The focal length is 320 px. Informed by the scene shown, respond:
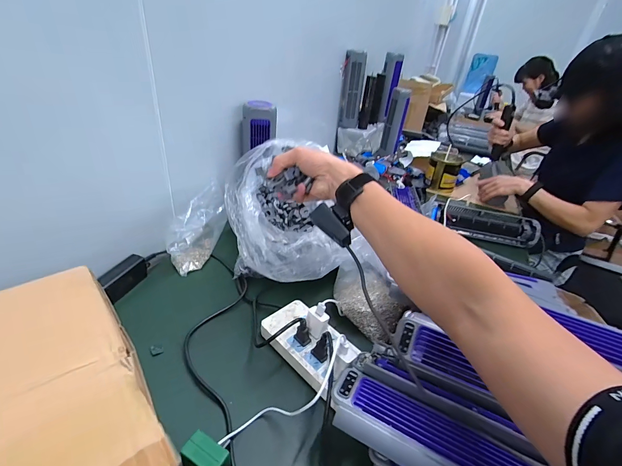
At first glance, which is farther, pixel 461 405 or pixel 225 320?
pixel 225 320

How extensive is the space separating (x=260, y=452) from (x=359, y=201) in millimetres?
364

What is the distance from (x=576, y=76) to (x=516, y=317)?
3.853 feet

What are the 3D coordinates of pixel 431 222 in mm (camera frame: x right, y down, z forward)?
(141, -12, 371)

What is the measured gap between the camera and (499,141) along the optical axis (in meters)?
1.20

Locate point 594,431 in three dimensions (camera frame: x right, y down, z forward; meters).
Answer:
(0.174, 0.122, 0.194)

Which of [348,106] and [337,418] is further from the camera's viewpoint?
[348,106]

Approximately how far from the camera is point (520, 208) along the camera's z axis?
3.864ft

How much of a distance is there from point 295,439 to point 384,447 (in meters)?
0.14

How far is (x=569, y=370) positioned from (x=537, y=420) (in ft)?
0.14

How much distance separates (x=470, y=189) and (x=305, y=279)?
1071 mm

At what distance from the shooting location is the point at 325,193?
19.01 inches

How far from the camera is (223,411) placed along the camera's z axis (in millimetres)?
465

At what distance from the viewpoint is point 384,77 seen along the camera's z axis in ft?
5.03

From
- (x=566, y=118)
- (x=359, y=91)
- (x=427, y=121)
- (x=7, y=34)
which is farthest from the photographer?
(x=427, y=121)

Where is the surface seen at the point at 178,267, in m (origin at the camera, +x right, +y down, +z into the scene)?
(-0.297, 0.076, 0.709)

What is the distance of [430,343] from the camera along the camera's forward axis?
0.43 metres

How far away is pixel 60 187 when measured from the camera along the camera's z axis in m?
0.72

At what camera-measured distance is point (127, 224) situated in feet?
2.64

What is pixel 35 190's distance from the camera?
68.1 centimetres

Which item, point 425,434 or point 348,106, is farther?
point 348,106

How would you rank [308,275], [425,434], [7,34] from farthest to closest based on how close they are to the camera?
[7,34] > [308,275] > [425,434]

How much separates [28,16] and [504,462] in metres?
1.12
